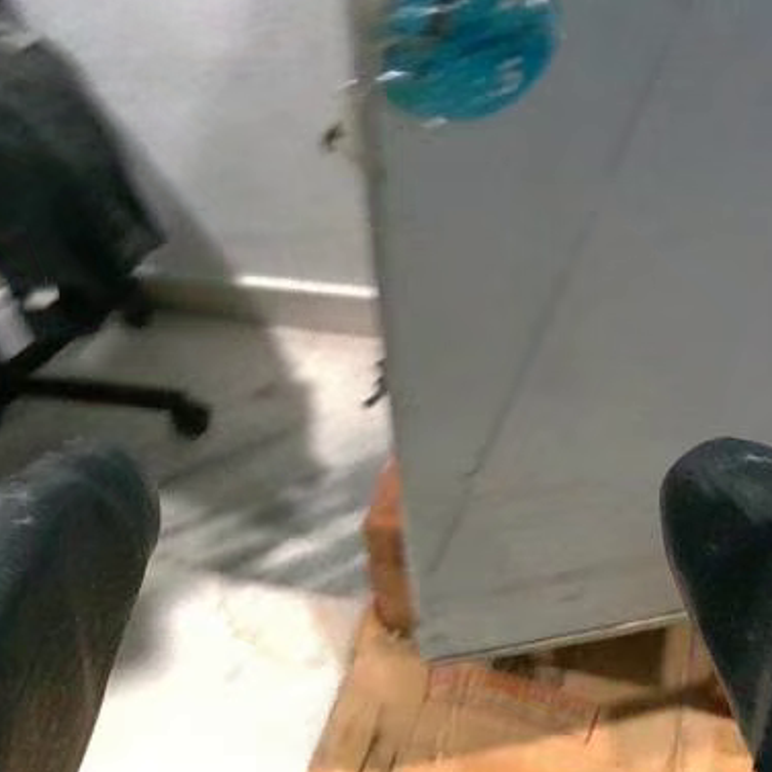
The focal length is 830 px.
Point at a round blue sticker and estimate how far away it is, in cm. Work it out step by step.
Location: (465, 31)
Edges: (383, 17), (548, 64)
Size in pixels = √((548 - 383)² + (64 - 17)²) = 172 px
Real size ≈ 7.4 cm
Depth = focal length · real size / size in pixels = 830 · 7.4 / 172 = 35.7 cm
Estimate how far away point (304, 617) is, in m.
0.985
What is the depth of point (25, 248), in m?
0.824
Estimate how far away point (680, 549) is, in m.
0.098
